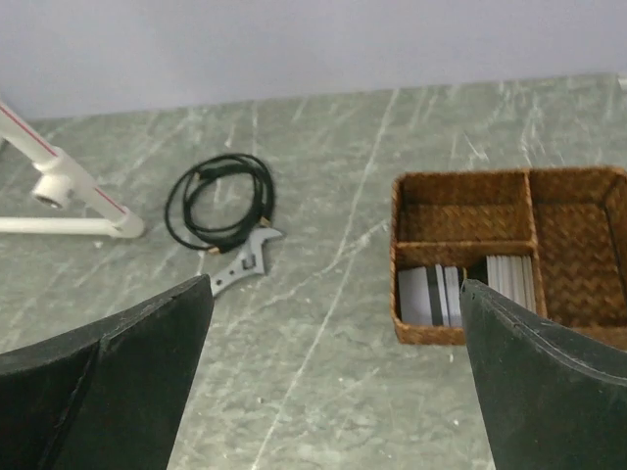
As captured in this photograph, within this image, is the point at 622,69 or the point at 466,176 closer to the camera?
the point at 466,176

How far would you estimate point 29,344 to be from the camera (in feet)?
2.048

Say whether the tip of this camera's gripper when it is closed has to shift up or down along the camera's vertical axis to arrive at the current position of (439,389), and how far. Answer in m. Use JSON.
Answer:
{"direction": "down", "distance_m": 0.154}

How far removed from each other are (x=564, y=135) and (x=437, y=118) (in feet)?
0.592

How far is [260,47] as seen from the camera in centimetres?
64.8

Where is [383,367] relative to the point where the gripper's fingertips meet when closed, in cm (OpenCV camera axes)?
(7.4, 13.6, 33.8)

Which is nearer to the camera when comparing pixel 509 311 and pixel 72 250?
pixel 509 311

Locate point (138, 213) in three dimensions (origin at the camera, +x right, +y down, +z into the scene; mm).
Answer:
(-271, -33, 686)

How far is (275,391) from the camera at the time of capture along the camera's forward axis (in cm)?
50.8

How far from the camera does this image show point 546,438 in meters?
0.080

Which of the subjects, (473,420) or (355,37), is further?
(355,37)

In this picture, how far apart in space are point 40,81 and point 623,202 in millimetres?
919

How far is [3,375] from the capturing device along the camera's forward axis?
67 mm

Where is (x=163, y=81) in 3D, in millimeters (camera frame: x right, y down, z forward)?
(-253, -260, 739)

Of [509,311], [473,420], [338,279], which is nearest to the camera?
[509,311]

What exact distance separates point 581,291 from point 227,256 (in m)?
0.454

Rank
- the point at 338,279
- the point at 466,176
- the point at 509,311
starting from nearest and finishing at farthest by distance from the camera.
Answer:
the point at 509,311
the point at 466,176
the point at 338,279

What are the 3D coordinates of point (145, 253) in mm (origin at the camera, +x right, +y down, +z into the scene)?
(-246, 27, 647)

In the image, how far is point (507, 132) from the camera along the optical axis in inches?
23.22

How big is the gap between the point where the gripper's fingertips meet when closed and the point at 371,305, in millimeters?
387

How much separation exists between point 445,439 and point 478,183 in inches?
11.56

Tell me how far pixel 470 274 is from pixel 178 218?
16.96 inches

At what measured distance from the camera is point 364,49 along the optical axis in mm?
625

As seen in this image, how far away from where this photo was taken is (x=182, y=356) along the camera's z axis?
12.7cm

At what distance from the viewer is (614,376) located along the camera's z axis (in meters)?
0.062

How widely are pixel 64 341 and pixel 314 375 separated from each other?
0.438 m

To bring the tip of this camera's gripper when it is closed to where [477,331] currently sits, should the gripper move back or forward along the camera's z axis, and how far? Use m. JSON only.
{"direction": "back", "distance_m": 0.025}
